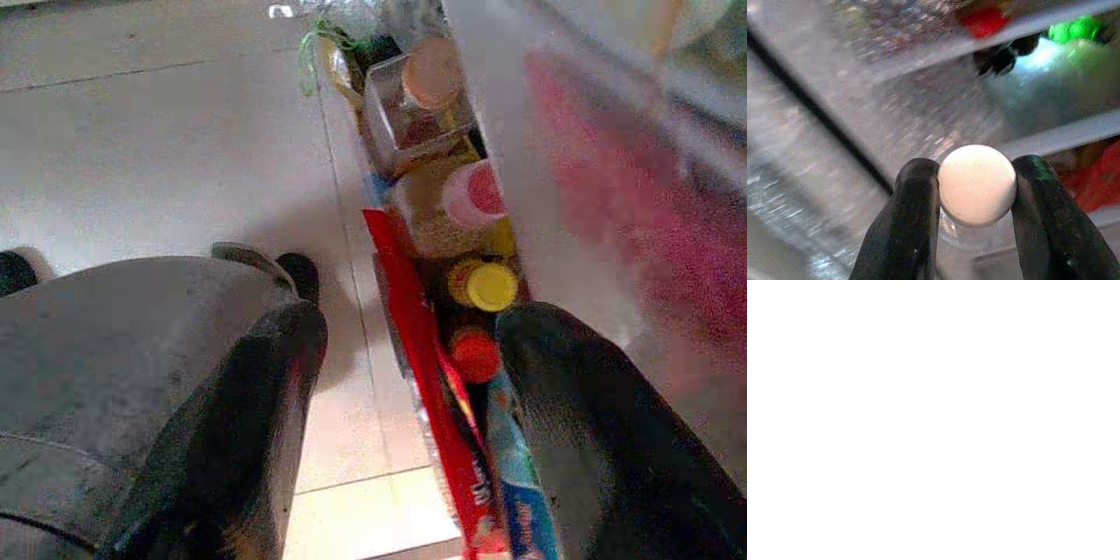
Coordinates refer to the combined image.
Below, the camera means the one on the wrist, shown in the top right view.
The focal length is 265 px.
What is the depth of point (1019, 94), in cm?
46.3
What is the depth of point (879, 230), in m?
0.065
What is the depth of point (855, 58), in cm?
17.5
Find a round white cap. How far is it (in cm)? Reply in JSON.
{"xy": [977, 186], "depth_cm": 9.3}
